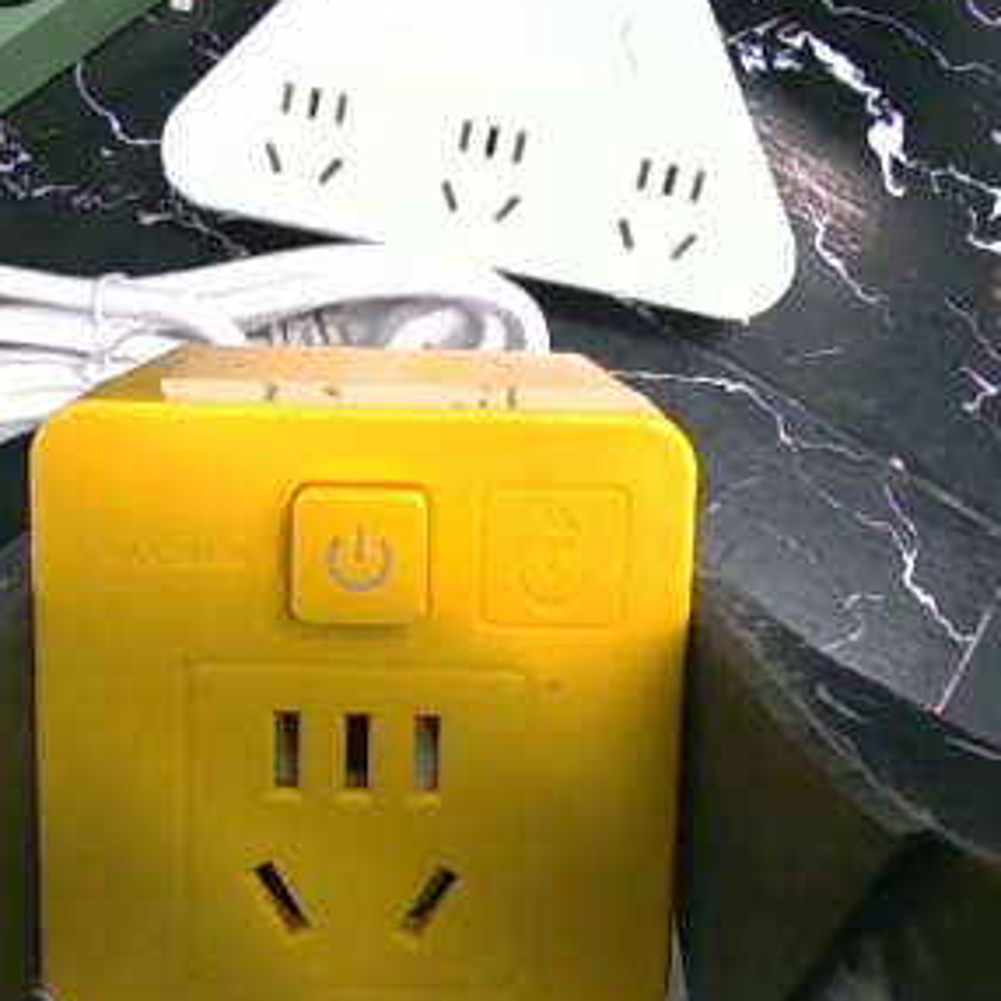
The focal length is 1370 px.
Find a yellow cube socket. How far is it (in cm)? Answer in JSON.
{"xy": [365, 589], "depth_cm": 11.8}
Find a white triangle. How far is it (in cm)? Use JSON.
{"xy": [498, 82], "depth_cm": 30.7}
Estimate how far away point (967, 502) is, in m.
0.339
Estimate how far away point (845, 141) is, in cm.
35.7
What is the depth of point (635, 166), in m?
0.313
